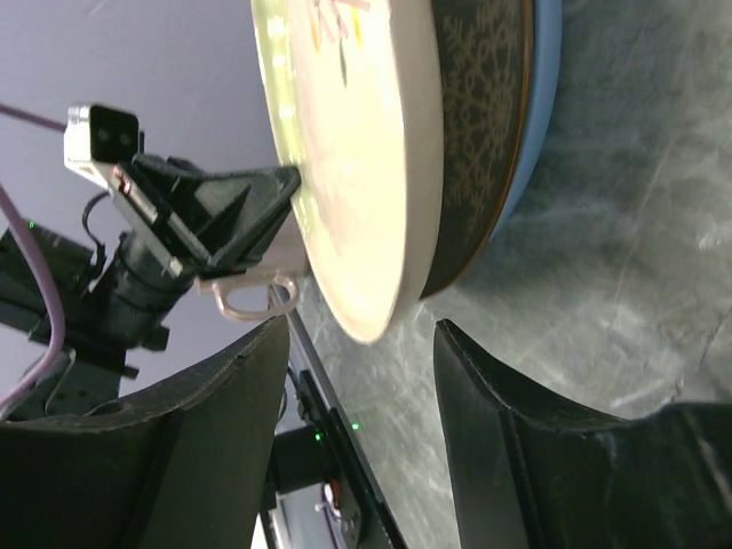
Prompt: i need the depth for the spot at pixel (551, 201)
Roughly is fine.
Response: Approximately 0.17 metres

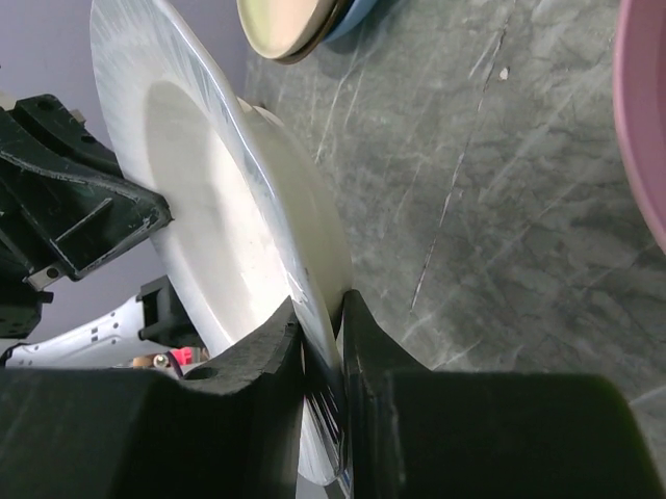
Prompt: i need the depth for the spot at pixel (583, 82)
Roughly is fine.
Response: Approximately 0.16 metres

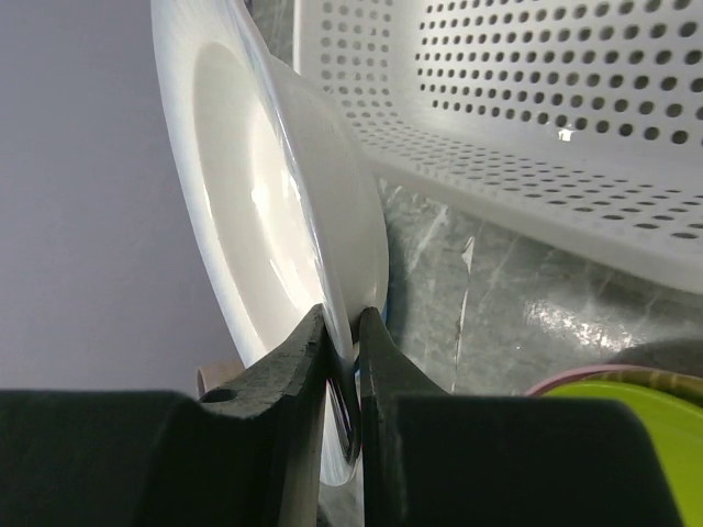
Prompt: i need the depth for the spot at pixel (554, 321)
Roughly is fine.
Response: Approximately 0.25 metres

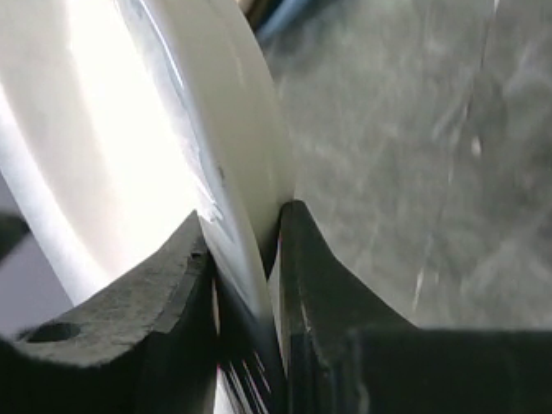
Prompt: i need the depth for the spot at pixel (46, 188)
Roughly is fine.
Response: Approximately 0.22 metres

